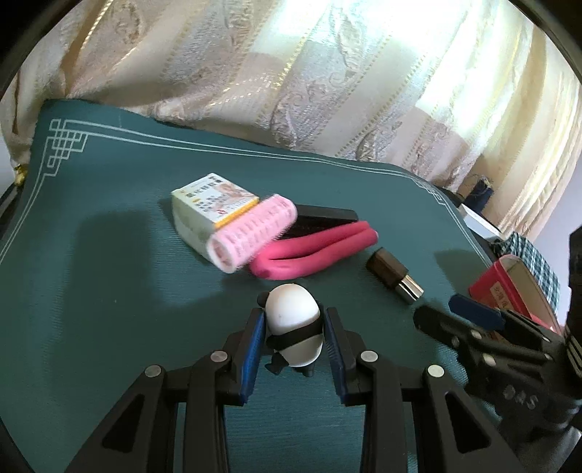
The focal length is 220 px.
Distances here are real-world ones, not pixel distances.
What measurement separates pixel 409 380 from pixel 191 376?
78mm

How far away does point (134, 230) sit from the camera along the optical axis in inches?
6.42

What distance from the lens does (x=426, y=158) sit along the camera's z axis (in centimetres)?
42.8

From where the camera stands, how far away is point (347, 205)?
0.271 meters

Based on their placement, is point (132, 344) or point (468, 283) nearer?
point (132, 344)

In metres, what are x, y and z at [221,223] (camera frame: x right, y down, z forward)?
(-0.046, -0.021, 0.137)

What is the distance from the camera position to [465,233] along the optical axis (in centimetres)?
34.4

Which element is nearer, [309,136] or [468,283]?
[468,283]

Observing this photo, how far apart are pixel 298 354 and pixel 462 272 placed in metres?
0.275

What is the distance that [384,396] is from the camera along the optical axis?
0.055 metres

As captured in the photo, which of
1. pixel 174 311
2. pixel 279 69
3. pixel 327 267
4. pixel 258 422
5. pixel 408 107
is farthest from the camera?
pixel 408 107

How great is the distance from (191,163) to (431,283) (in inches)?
12.95

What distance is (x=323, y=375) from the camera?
128mm

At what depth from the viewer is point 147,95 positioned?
0.197m

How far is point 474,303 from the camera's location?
14.5 cm

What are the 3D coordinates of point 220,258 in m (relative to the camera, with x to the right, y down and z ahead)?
(-0.044, 0.002, 0.131)

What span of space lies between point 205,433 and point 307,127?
1.155 ft

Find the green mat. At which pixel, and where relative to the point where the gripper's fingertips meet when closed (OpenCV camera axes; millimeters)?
[109,255], offset (-153, -35, 9)
